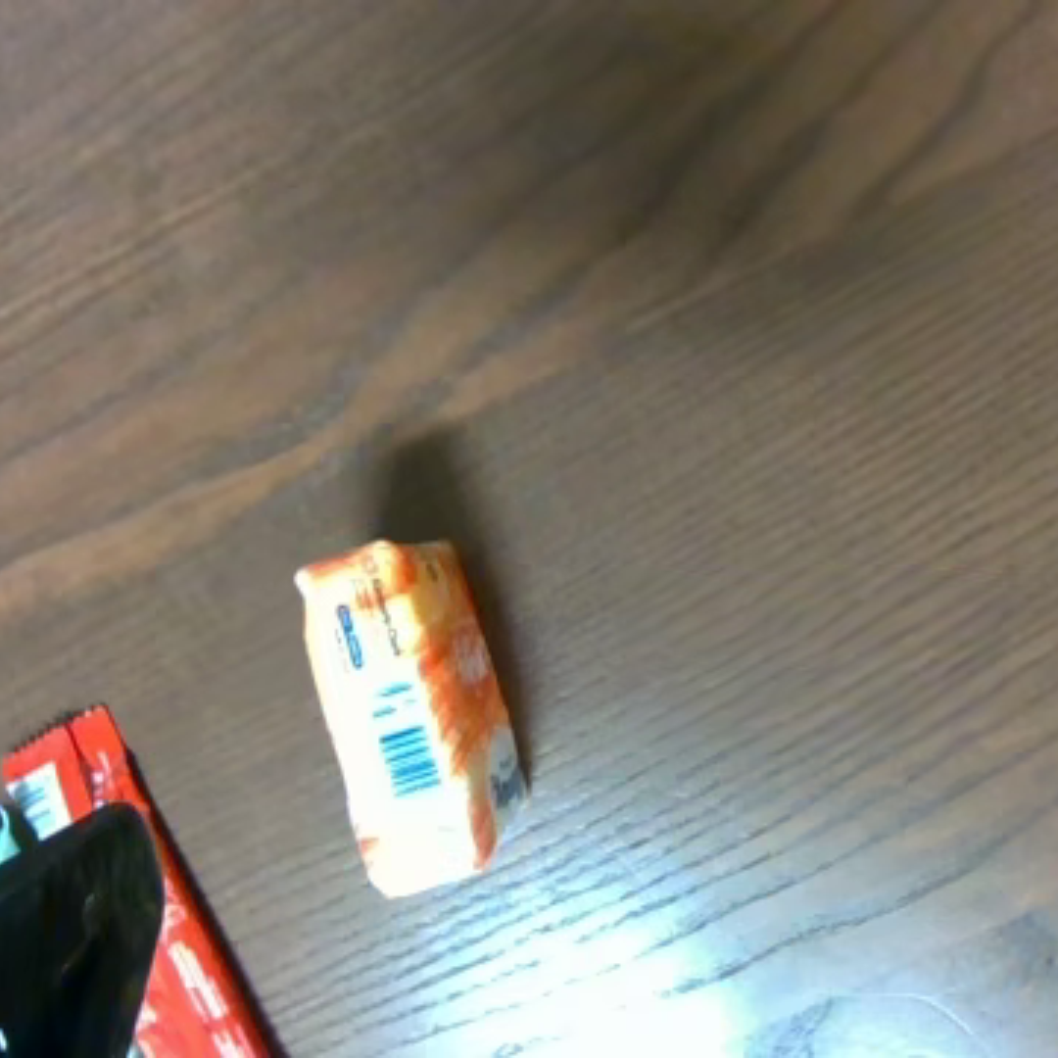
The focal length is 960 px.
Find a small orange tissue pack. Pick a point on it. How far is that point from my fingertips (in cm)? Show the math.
Where the fingertips would meet: at (615, 874), depth ≈ 9.5 cm
Small orange tissue pack: at (412, 706), depth ≈ 20.4 cm
Ahead = object depth − fingertip depth = 20.4 − 9.5 = 10.9 cm
Right of the fingertips ≈ -4.3 cm
Down from the fingertips ≈ 0.4 cm
Straight-line distance = √(ahead² + right² + down²) = √(10.9² + (-4.3)² + 0.4²) = 11.7 cm
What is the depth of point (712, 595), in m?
0.251
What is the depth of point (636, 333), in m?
0.254
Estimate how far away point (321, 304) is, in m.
0.262
